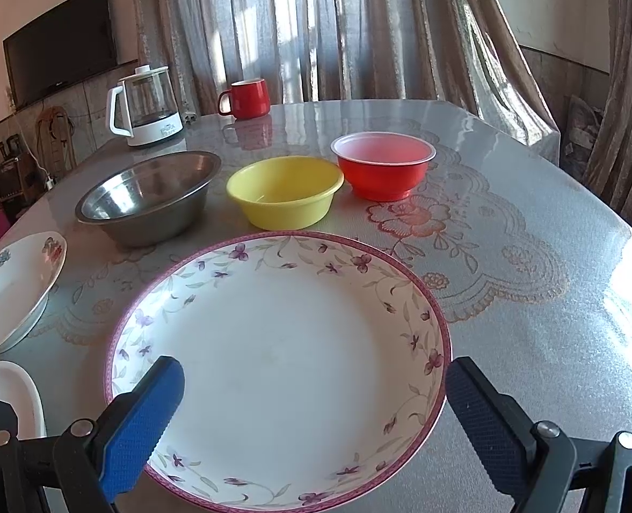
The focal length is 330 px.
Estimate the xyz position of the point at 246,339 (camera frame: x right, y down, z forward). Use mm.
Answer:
(-46, 55, 208)

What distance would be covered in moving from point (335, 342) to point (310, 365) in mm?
23

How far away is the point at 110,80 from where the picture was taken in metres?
1.589

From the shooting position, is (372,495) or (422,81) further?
(422,81)

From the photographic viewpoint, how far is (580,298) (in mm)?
215

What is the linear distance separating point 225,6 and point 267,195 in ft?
5.617

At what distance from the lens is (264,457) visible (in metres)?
0.144

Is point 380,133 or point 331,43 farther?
point 331,43

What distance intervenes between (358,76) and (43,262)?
182.8cm

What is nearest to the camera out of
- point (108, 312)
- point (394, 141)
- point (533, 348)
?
point (533, 348)

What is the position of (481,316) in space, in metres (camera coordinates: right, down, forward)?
(0.120, 0.043, 0.215)

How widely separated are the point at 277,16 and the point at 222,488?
1.906m

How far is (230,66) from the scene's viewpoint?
5.248 ft

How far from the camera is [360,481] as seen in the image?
119mm

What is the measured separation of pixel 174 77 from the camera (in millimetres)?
1604

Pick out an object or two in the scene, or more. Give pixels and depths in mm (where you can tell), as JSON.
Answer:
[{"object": "white kettle", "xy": [144, 116], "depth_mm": 597}, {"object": "steel bowl", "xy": [150, 199]}, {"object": "table", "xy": [563, 317], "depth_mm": 203}, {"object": "yellow bowl", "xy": [287, 199]}, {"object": "red mug", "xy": [246, 98], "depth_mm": 674}, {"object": "purple-rimmed floral plate", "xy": [278, 360], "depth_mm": 195}]

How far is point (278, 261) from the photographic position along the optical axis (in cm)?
26.2

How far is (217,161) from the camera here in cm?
34.2
